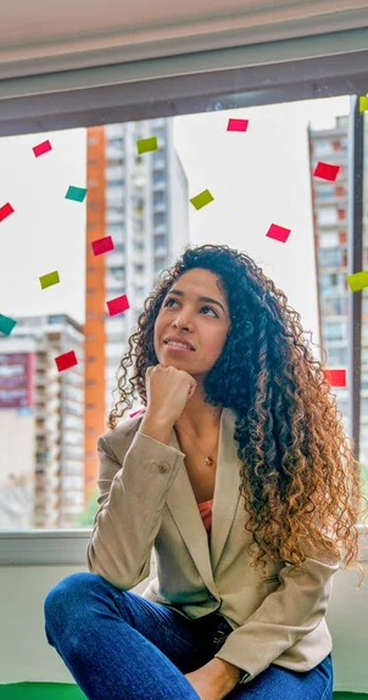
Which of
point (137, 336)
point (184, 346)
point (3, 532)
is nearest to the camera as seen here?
point (184, 346)

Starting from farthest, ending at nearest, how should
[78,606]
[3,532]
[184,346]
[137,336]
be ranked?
1. [3,532]
2. [137,336]
3. [184,346]
4. [78,606]

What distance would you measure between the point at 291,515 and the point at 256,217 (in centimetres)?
97

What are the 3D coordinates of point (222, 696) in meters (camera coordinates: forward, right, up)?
(1.16, 0.07, -0.62)

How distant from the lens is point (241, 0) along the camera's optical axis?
184 centimetres

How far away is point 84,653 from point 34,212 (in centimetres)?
147

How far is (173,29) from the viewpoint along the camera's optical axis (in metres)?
1.93

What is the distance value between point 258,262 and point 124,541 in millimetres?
884

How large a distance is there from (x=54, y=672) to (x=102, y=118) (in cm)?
169

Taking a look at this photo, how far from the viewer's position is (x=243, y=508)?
4.42 ft

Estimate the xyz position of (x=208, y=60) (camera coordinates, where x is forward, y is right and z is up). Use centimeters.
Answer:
(198, 8, 88)

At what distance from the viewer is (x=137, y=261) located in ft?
6.85

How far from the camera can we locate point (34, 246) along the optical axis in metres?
2.13

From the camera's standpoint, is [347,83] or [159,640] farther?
[347,83]

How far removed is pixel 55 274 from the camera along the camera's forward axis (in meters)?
2.09

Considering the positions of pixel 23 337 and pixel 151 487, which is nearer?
pixel 151 487

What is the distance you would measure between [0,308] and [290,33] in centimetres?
123

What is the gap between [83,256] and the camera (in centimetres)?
212

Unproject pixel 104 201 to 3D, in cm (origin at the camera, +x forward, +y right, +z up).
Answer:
(211, -26, 48)

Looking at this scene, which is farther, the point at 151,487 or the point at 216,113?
the point at 216,113

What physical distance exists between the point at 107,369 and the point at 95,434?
227 millimetres

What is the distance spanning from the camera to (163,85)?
2.02 metres

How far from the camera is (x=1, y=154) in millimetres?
2187
